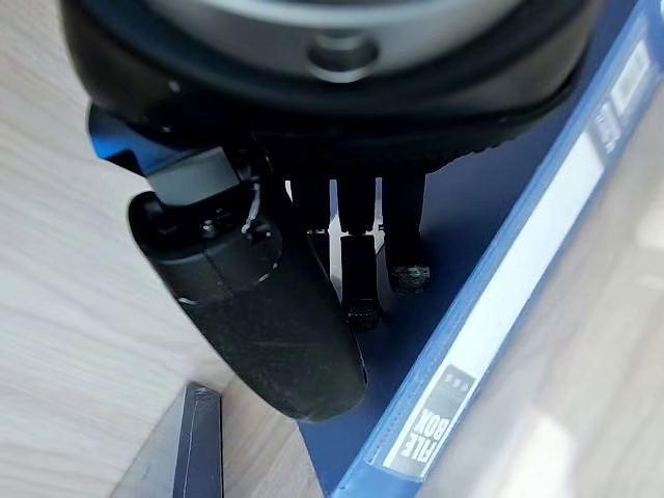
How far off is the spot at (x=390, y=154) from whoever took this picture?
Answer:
2.6 inches
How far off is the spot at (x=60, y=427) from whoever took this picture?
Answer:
12.8 inches
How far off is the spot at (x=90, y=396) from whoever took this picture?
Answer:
13.0 inches
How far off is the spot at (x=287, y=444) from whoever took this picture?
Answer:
8.1 inches
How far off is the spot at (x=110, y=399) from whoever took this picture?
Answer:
13.3 inches
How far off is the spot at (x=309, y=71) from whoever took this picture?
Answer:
1.9 inches
